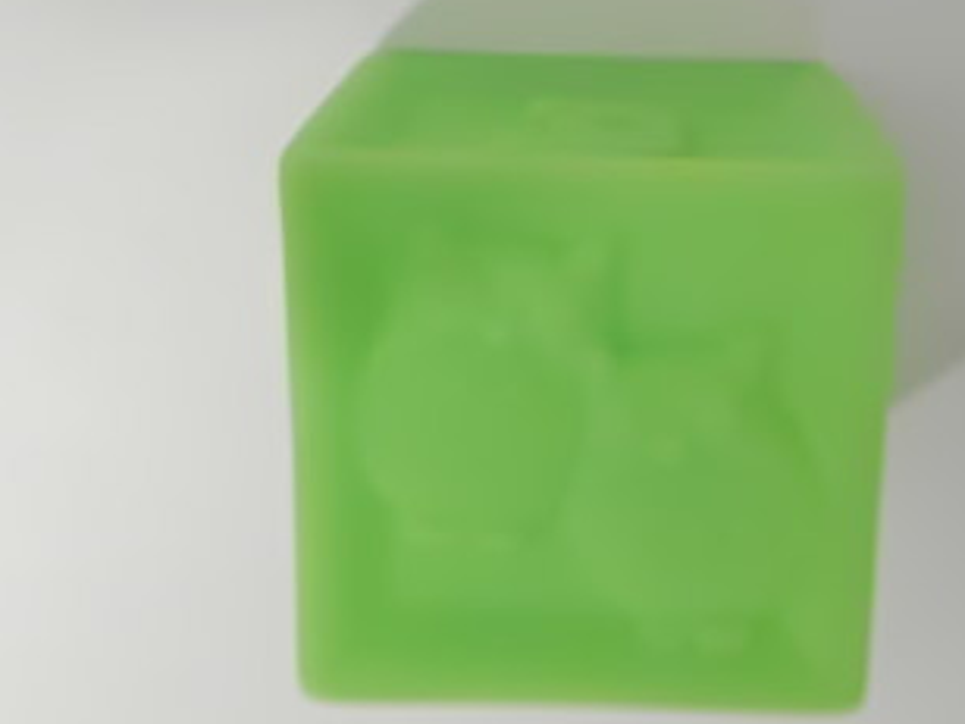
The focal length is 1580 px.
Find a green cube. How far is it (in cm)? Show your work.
Pixel: (596, 283)
Opposite edges: (293, 372), (888, 387)
Apparent size = √((888 - 293)² + (387 - 372)²) = 595 px
Actual size ≈ 5.3 cm
Depth = focal length × actual size / apparent size = 1580 × 5.3 / 595 = 14.1 cm
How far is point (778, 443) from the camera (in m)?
0.144
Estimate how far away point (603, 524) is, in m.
0.146
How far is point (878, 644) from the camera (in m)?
0.209
